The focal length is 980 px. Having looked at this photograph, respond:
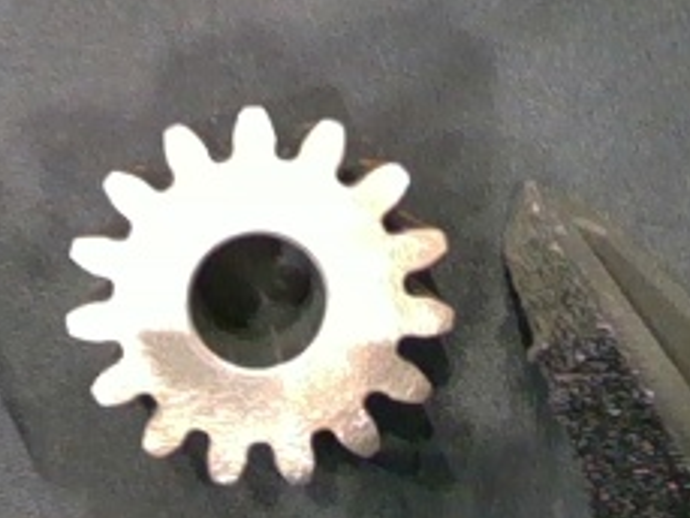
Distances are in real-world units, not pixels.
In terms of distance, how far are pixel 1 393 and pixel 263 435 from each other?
43mm

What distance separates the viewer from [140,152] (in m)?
0.131

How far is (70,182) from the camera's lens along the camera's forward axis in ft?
0.427

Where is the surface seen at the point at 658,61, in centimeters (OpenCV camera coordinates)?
(3.9, -2.6, 13.8)

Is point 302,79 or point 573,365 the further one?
point 302,79

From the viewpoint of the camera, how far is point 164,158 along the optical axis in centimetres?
13.1

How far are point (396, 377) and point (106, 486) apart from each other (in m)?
0.048

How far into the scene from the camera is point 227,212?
0.373 ft

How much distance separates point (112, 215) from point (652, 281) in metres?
0.066

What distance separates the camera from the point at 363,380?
0.116m

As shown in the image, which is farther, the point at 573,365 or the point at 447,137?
the point at 447,137

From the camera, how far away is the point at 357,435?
0.117 metres

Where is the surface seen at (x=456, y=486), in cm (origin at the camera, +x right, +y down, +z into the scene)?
(1.5, 3.1, 14.2)

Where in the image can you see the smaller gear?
[260, 296]

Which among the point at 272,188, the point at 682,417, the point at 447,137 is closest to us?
the point at 682,417

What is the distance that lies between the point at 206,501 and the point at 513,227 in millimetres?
56

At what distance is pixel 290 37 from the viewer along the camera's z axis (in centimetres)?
13.1

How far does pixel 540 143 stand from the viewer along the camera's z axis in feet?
0.451
